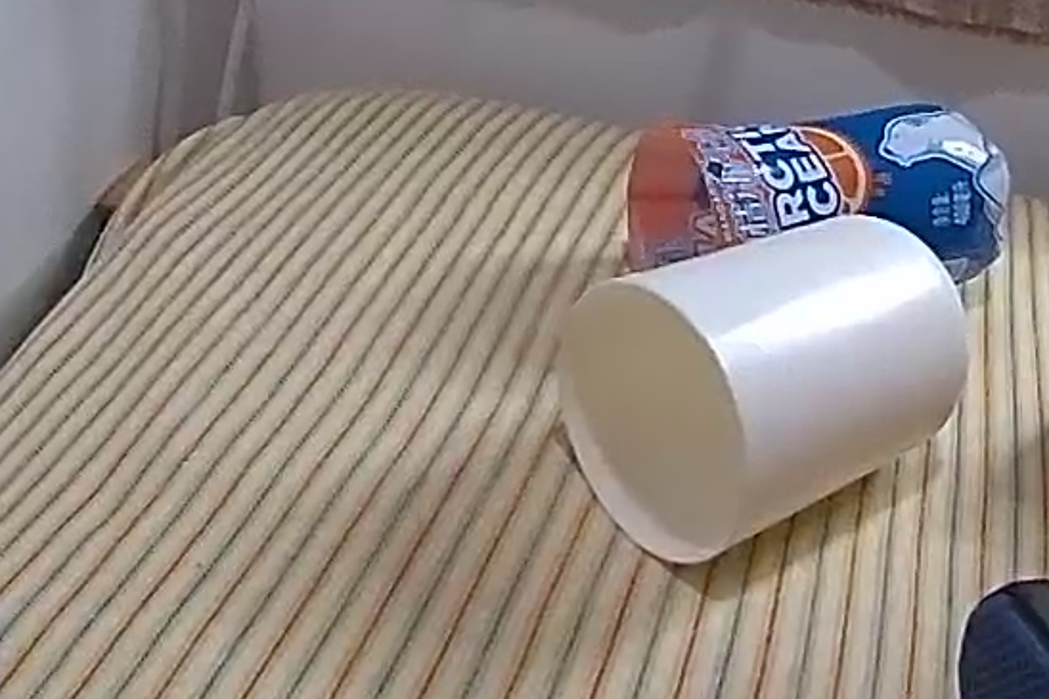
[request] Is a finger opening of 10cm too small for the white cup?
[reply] No.
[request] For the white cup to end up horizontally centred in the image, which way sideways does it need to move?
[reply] Left.
